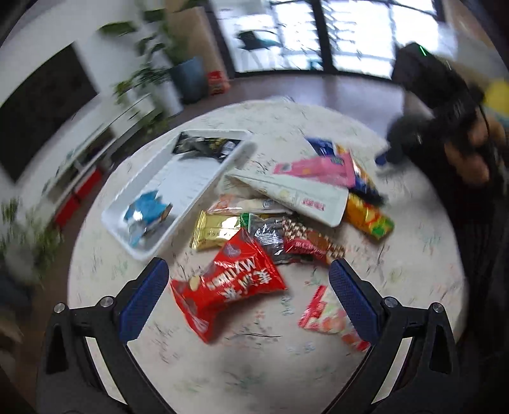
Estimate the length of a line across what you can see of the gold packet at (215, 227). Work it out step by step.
Real span ≈ 4.0 cm
Endpoints: (213, 247), (218, 214)
Apparent span = √((218 - 213)² + (247 - 214)²) = 33 px
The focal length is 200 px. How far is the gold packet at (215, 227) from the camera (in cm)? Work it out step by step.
Distance = focal length × real span / apparent span = 200 × 4.0 / 33 = 24.2 cm
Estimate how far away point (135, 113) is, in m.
1.604
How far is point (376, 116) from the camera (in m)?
1.165
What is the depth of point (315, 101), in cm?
147.1
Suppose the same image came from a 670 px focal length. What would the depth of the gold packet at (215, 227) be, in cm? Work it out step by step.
Distance = focal length × real span / apparent span = 670 × 4.0 / 33 = 81.2 cm
